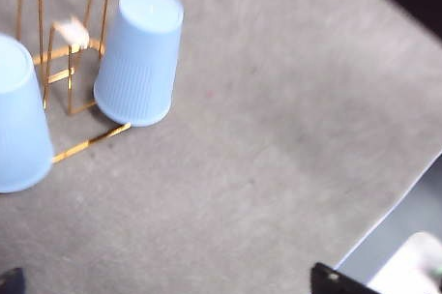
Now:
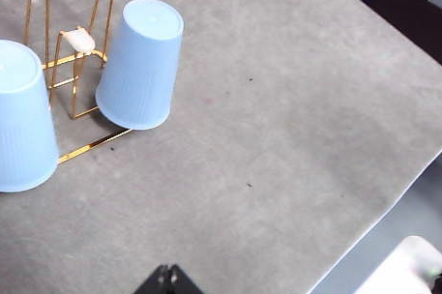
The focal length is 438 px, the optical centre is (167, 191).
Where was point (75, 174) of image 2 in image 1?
[72, 173]
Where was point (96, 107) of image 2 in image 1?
[93, 102]
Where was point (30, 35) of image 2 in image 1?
[22, 27]
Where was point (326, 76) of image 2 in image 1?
[331, 66]
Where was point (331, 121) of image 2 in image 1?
[336, 113]
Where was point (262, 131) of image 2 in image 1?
[265, 124]
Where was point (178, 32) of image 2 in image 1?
[177, 23]
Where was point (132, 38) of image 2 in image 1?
[129, 30]
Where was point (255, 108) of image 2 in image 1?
[258, 101]
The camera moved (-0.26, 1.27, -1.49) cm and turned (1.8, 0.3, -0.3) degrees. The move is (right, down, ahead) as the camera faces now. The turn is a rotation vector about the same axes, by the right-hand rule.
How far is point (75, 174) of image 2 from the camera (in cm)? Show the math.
In image 1: (72, 173)
Lens distortion: small
Corrected for the turn = (72, 173) rotated by (-1.8, -0.3, 0.3) degrees = (70, 186)
Disparity in y = 186 - 174 = 12 px
Pixels from centre = 186 - 191 = -5 px
Depth = (focal length * move down - pixels from centre * move ahead) / disparity = (438 * 1.27 - (-5) * (-1.49)) / 12 = (556.26 - 7.45) / 12 = 548.81 / 12 = 45.7 cm
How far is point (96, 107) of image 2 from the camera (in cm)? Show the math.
In image 1: (93, 102)
Lens distortion: small
Corrected for the turn = (93, 102) rotated by (-1.8, -0.3, 0.3) degrees = (92, 116)
Disparity in y = 116 - 107 = 9 px, too small to triangulate
Depth by eye ≈ 51.9 cm
